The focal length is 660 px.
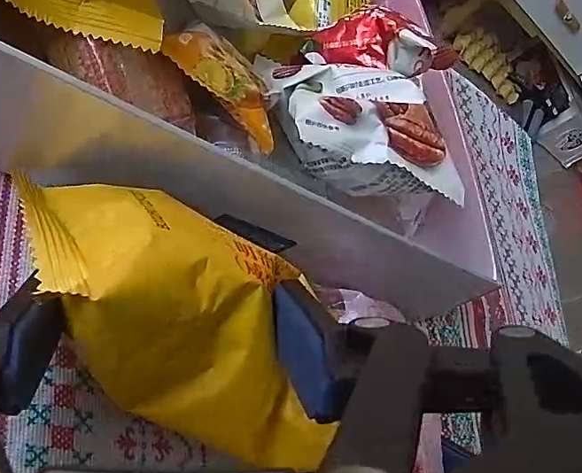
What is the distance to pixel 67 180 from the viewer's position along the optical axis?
0.565 ft

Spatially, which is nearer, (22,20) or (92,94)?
(92,94)

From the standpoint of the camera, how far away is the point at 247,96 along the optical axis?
0.211 meters

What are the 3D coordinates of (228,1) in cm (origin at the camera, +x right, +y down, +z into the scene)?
(-2.4, -9.5, 25.5)

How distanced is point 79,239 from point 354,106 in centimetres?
12.8

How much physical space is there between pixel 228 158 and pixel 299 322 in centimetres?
6.4

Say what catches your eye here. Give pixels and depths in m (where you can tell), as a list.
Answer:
- shallow pink cardboard box (186, 182)
- crinkled yellow foil snack bag (186, 292): 0.128 m
- red twisted wrapper (373, 36): 0.264 m
- small orange packet (231, 84): 0.208 m

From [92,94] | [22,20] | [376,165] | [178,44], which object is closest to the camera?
[92,94]

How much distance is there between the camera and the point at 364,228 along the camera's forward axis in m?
0.212

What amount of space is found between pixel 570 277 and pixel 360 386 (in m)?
1.754

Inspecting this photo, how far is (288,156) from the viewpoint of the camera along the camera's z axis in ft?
0.821

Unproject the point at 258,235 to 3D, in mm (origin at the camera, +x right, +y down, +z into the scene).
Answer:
(-10, 0, 204)

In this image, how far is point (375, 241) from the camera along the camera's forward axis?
221 millimetres

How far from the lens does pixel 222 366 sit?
136 mm

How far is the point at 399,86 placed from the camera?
247 millimetres

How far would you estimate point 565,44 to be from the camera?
4.931ft

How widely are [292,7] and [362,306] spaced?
14.9cm

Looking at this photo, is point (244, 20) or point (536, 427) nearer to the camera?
point (536, 427)
